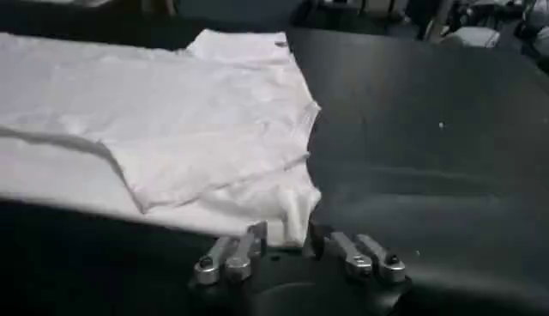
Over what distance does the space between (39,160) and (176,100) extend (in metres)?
0.17

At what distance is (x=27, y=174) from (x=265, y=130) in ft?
0.84

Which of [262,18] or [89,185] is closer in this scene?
[89,185]

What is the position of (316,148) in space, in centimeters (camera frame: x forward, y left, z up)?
(34.7, -4.9, 1.6)

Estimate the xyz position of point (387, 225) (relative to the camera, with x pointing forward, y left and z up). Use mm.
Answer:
(271, -108, -62)

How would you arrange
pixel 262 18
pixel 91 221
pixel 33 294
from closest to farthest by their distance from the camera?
pixel 33 294
pixel 91 221
pixel 262 18

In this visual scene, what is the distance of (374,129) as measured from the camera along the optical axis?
38.3cm

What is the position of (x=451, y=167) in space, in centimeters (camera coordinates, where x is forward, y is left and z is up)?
(33.4, -21.1, -0.7)

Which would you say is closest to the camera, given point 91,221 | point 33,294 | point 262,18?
point 33,294

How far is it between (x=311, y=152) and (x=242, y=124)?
0.09 metres

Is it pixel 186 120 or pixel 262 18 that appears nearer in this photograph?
pixel 186 120

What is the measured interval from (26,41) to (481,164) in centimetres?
78.6

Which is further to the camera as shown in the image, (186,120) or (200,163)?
(186,120)

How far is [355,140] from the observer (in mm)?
364

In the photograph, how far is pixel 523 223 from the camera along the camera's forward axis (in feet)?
0.92

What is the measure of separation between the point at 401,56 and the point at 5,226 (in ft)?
2.15

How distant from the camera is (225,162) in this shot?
29.1 cm

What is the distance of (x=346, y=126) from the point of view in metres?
0.39

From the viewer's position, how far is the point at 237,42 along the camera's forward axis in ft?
1.85

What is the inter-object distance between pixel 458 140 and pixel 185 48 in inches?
19.25

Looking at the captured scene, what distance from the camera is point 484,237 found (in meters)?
0.27

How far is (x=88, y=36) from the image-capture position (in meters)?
0.58

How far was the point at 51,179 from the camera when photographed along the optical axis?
281 mm
